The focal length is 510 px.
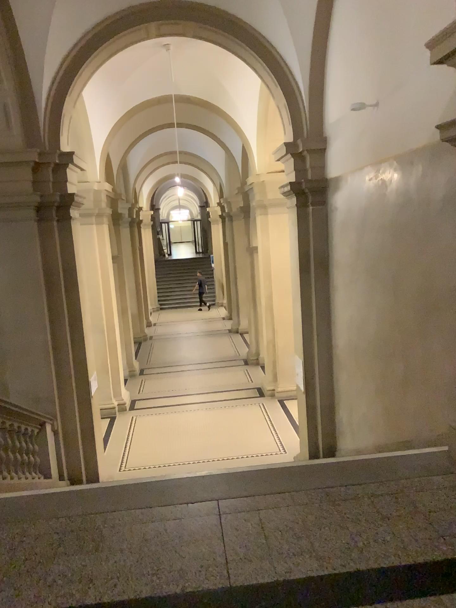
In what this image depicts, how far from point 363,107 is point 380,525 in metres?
3.50

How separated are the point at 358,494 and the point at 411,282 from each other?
6.47 ft

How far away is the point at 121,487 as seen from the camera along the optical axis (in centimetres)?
298

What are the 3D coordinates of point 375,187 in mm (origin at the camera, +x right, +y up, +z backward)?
(1338, 1048, -4629)

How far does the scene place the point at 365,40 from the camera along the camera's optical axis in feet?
14.3

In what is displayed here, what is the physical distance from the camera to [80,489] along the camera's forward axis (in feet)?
9.71

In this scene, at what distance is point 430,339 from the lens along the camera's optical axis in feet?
13.1

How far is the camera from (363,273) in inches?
196

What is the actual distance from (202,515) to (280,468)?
62 cm

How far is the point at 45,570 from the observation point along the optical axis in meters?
2.29

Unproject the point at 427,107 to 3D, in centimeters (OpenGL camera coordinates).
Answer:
(143, 141, -364)

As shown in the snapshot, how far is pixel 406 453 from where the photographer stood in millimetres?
3168

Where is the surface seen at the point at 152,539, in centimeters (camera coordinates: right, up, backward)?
(-37, -115, -246)

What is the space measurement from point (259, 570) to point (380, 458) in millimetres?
1214

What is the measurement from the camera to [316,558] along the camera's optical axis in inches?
88.4

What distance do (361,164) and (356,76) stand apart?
76 centimetres

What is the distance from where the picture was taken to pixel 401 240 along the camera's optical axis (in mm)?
4207
